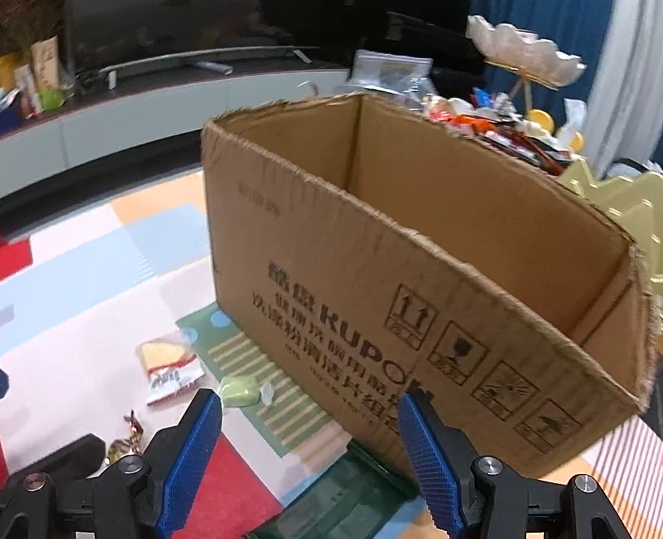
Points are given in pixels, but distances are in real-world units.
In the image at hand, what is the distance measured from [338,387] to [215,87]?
1304 millimetres

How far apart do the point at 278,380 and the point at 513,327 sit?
17.3cm

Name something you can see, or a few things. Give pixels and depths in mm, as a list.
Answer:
- dark green packet (333, 524): 153 mm
- cardboard box (362, 317): 143 mm

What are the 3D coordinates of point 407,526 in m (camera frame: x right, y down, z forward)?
(0.047, 0.148, 0.163)

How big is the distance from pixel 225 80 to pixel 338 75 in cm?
60.2

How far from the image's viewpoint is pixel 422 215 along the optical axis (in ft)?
0.889

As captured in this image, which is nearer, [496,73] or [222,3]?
[222,3]

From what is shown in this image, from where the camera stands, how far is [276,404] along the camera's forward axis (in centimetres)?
21.6

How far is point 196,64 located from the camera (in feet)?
4.109

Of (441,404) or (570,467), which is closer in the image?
(441,404)

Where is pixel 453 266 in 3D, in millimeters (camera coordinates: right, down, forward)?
(37, -1, 102)

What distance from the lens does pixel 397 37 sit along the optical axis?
142.9 cm

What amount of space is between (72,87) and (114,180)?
0.414 meters

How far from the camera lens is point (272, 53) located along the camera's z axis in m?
1.518

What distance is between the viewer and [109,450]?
0.507ft

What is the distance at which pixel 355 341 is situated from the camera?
15.4cm

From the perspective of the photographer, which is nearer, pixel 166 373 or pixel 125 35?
pixel 166 373

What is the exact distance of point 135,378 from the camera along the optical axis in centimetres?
20.9
